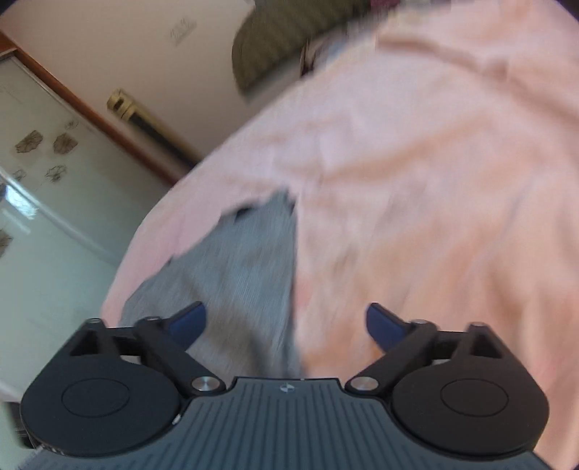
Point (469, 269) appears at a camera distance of 12.7 cm.
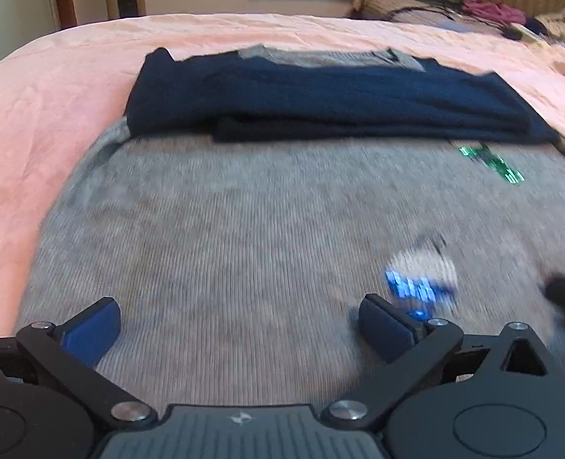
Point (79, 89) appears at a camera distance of 31.1 cm.
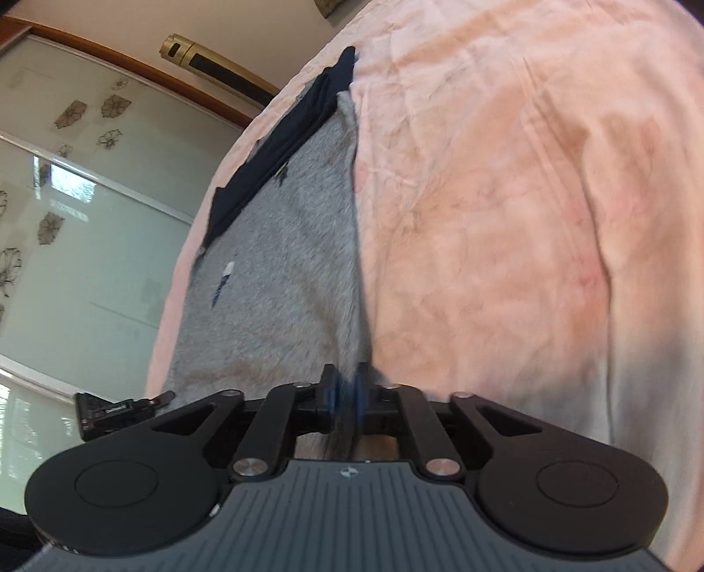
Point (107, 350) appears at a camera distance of 83.5 cm.
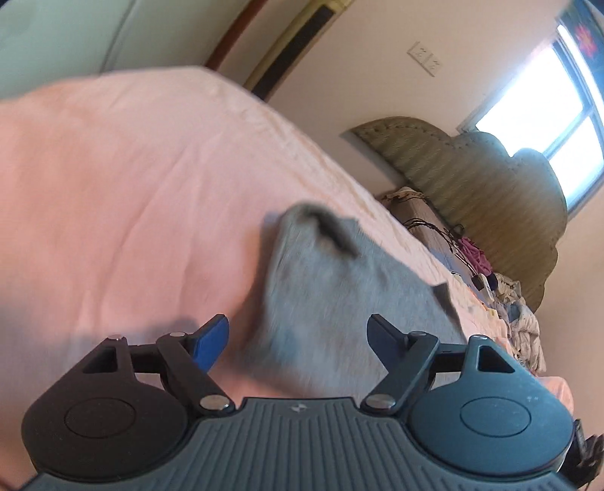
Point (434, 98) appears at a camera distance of 109.2 cm.
